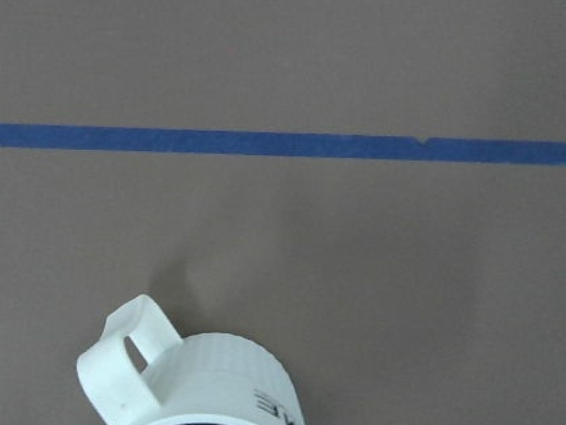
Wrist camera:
The depth of the spot at (117,246) is 273 mm.
The spot at (483,381) has a depth from the camera of 294 mm.
The range from the camera to the spot at (38,298) is 273 mm.
